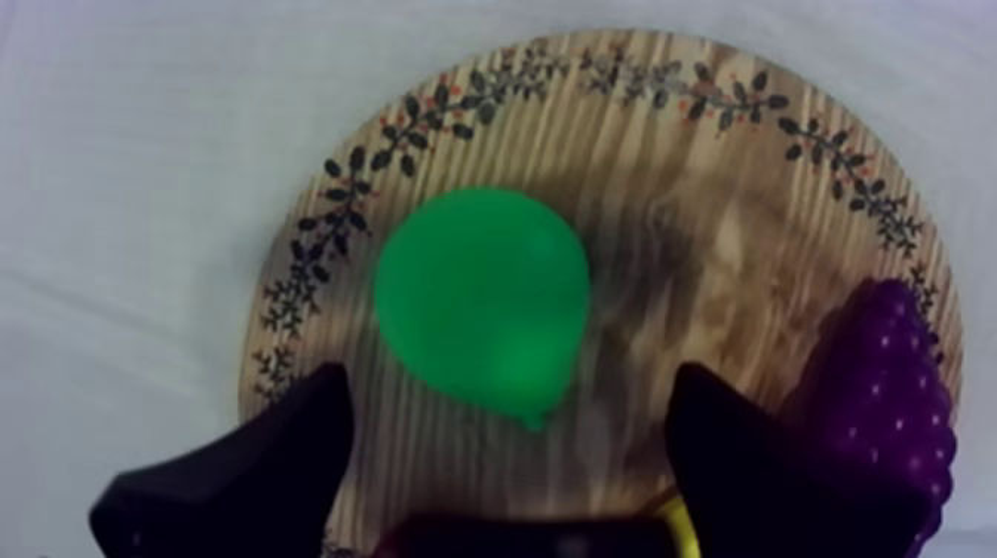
The pear measures 6.7cm across.
The distance from the camera to the pear is 16.5cm.
